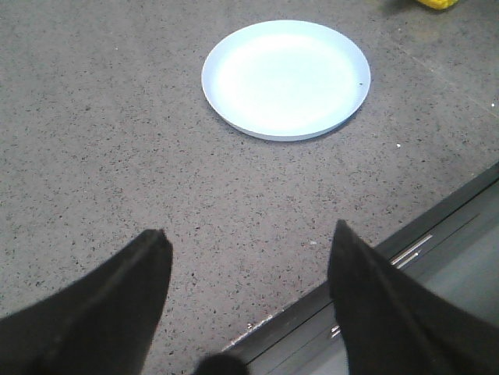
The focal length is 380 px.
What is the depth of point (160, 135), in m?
0.399
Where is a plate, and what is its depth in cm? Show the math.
Position in the image: (283, 80)
Opposite edges: (202, 80), (369, 80)
Size in the image = 369 - 202 = 167 px
Actual size ≈ 18.0 cm
Distance from the camera = focal length · actual size / size in the image = 380 · 18.0 / 167 = 41.0 cm
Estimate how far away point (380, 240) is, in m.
0.322
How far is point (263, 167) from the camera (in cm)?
37.0
